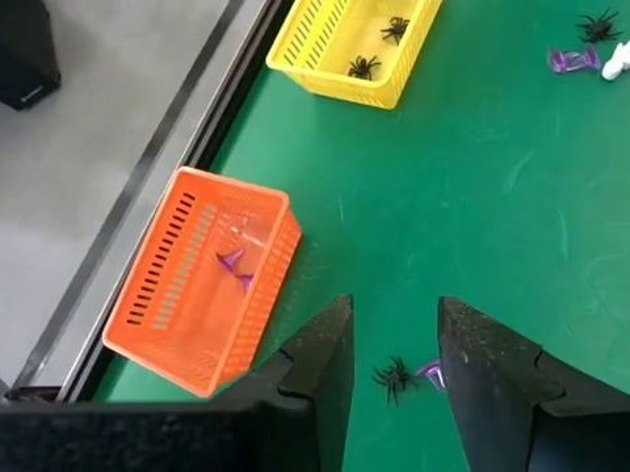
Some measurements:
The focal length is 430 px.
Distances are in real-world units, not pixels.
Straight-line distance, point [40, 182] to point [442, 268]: 2093 mm.
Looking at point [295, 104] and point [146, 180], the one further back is point [146, 180].
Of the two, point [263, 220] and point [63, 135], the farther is point [63, 135].
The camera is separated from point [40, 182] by 1949 mm.
